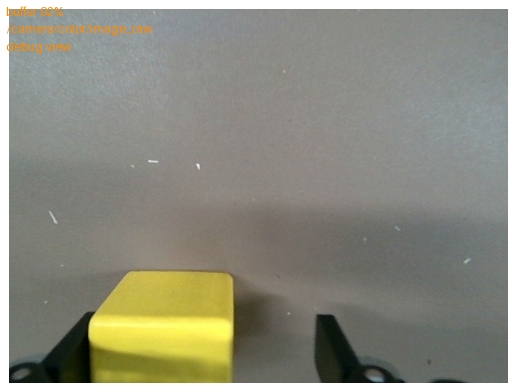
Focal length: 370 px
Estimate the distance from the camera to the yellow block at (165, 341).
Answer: 12.7 cm.
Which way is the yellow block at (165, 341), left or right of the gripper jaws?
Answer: Left.
